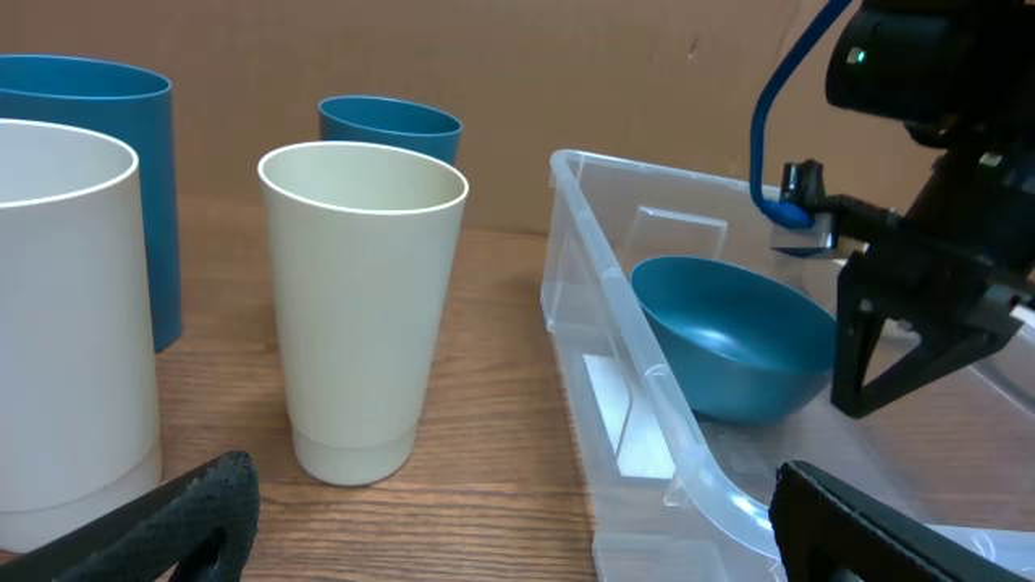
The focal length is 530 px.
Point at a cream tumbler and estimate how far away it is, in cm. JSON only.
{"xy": [379, 277], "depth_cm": 21.3}
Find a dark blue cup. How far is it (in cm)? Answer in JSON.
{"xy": [746, 333], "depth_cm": 43.3}
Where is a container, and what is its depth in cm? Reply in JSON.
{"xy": [935, 455], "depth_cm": 40.6}
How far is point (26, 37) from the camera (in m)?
0.468
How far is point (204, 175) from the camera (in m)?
0.550
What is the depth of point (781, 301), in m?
0.415
